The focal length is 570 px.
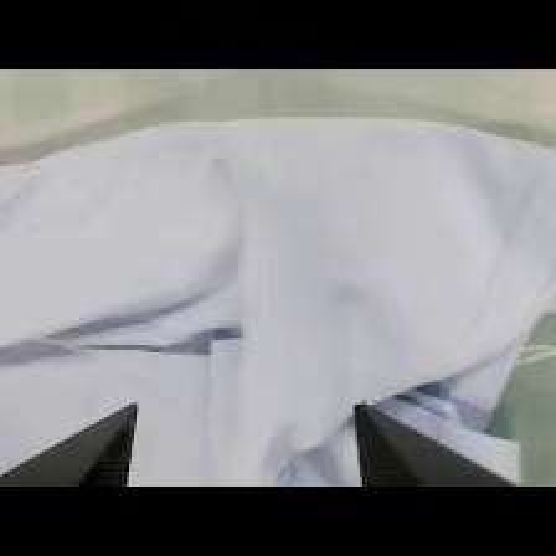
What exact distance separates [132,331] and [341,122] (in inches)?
6.32

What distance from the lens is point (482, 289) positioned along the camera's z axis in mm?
258

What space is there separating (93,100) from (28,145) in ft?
0.175

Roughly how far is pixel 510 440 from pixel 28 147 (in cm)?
31.2

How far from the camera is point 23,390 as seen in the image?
34.4 centimetres

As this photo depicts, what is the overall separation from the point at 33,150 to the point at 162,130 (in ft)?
0.301

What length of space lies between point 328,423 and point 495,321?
96 millimetres

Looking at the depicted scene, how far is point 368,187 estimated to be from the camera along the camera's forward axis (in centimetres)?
26.9

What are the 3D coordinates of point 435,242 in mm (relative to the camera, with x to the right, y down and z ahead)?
(89, -31, 262)

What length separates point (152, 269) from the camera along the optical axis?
319 mm

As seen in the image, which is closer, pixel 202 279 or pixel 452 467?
pixel 452 467

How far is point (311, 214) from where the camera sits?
285mm

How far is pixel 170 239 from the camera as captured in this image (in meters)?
0.317

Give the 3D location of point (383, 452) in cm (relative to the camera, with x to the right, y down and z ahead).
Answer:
(4.2, 4.3, 16.9)

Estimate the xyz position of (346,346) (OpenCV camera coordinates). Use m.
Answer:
(0.054, 0.019, 0.291)

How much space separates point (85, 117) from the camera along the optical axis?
33.2cm

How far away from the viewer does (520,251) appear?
248 millimetres

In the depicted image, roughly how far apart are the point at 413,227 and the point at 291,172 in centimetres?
6.6

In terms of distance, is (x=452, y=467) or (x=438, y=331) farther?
(x=438, y=331)

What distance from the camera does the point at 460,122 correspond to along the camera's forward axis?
0.813ft
